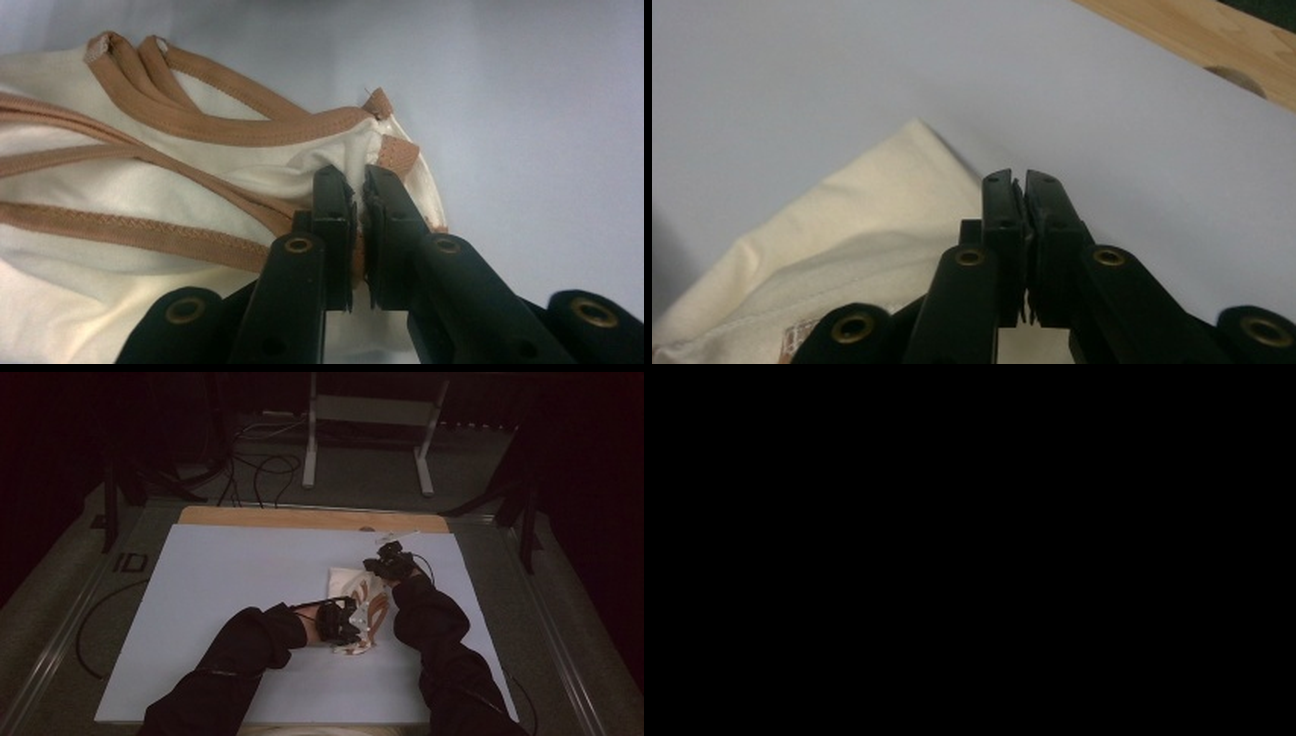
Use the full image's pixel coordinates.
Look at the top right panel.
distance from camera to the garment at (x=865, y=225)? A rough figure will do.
17 cm
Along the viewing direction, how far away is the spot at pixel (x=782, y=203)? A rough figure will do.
17 cm
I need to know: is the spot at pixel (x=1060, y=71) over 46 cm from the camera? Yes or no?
No
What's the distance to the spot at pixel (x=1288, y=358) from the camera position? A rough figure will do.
5 cm
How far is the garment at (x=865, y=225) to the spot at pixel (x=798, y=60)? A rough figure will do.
12 cm
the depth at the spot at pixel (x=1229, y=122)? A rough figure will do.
19 cm
